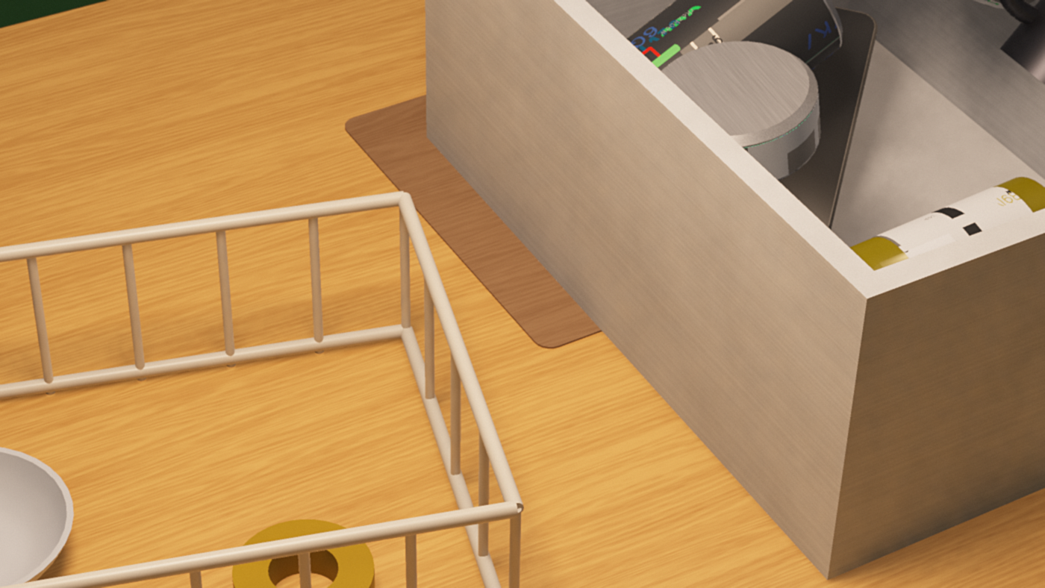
In the real scene, pixel (955, 369) and pixel (513, 23) are separated by 1.0 feet, point to point.
The depth at pixel (819, 13) is 4.1 feet.
Between pixel (418, 586) and pixel (926, 114), the one that comes first in depth is pixel (418, 586).
Pixel (148, 374) appears at a camera distance of 4.0 feet.
The estimated depth of pixel (136, 24) from the camera is 4.8 feet.
Seen from the camera, pixel (513, 23) lies at a depth of 4.0 feet.
